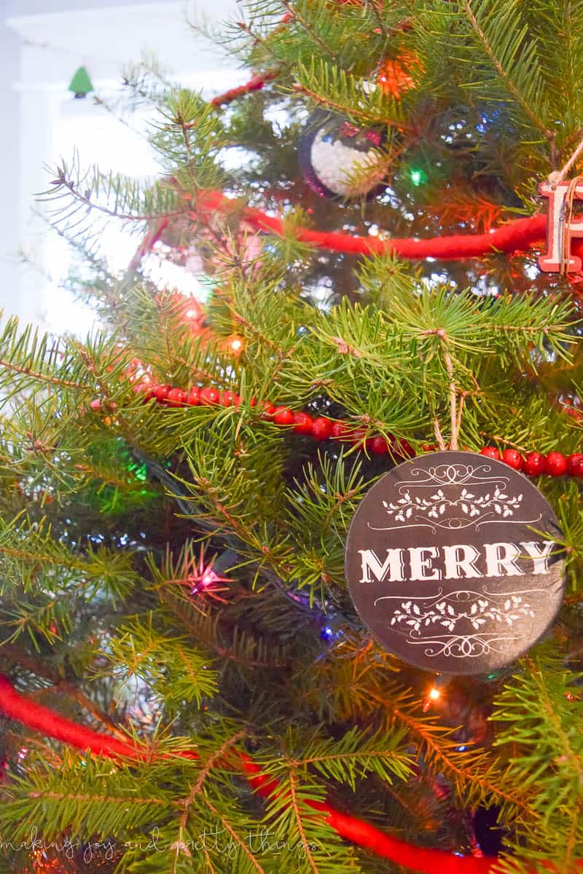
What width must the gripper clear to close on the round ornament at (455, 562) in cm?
9.1 cm
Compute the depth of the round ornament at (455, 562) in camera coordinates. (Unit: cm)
43.5 cm
